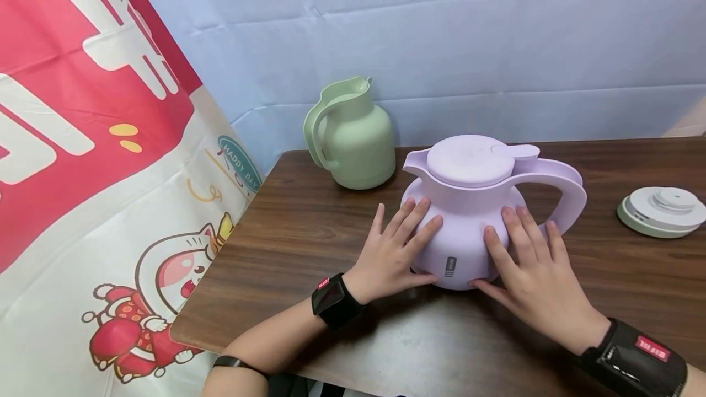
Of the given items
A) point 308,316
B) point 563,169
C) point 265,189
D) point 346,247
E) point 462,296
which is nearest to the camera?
point 563,169

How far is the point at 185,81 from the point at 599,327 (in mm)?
791

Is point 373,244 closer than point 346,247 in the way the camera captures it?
Yes

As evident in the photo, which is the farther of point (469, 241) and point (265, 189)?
point (265, 189)

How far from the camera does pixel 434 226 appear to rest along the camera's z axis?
0.31 m

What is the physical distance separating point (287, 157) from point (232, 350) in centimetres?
57.6

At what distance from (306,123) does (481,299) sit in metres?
0.43

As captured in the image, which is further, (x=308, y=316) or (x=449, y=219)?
(x=308, y=316)

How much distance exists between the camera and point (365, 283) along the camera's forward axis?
0.34m

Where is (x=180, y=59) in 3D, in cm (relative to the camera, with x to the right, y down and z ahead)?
(-34.0, -31.4, 53.8)

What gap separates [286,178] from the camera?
2.410ft

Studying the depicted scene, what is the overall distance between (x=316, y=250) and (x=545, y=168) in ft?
1.35

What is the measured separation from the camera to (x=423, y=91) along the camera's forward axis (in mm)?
580

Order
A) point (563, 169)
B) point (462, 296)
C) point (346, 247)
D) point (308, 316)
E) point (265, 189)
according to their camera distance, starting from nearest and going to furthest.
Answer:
point (563, 169), point (308, 316), point (462, 296), point (346, 247), point (265, 189)

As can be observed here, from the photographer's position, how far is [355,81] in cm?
55.3

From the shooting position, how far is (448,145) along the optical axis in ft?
0.98

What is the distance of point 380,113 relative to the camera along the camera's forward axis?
52.6 cm

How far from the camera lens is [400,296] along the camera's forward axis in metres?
0.46

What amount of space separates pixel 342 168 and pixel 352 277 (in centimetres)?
28.3

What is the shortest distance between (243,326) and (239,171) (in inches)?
21.52

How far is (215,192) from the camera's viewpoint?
0.60 metres

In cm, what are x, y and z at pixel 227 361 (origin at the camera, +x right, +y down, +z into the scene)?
(-16.2, 24.6, 35.6)

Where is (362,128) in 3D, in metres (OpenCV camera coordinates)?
(0.031, -0.148, 0.506)
